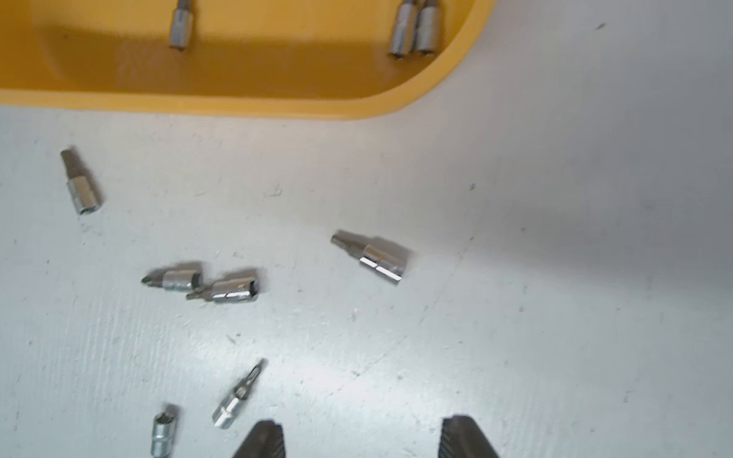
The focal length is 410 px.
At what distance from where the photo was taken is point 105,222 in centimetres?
20.6

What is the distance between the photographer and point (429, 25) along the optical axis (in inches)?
7.10

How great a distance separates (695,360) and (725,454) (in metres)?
0.04

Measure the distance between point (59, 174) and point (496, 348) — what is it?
0.24 m

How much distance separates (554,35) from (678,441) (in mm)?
174

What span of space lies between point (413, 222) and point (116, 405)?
183 millimetres

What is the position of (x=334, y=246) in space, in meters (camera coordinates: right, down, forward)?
(-0.016, 0.007, 0.202)

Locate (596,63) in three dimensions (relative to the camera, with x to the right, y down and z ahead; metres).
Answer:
(0.100, -0.069, 0.189)

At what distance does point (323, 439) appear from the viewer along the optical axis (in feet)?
0.69

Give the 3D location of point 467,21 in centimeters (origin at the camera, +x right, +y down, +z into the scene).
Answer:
(3.1, -6.2, 13.0)

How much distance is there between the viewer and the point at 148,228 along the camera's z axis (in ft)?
0.68

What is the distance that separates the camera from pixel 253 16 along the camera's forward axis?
191 millimetres

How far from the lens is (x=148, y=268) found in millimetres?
207

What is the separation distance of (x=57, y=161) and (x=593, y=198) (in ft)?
0.88

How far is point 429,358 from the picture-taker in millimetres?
204

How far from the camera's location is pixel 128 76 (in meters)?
0.20

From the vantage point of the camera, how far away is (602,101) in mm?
191

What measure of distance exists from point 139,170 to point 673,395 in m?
0.27
